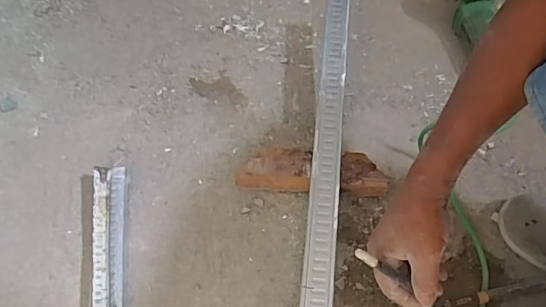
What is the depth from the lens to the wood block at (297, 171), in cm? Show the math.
Opposite edges: (237, 172), (389, 183)
Real span parallel to the image plane: about 20.4 cm
Apparent span = sqrt((389 - 237)^2 + (183 - 172)^2) = 152 px
Focal length: about 470 px
Depth = focal length * real span / apparent span = 470 * 20.4 / 152 = 63.1 cm
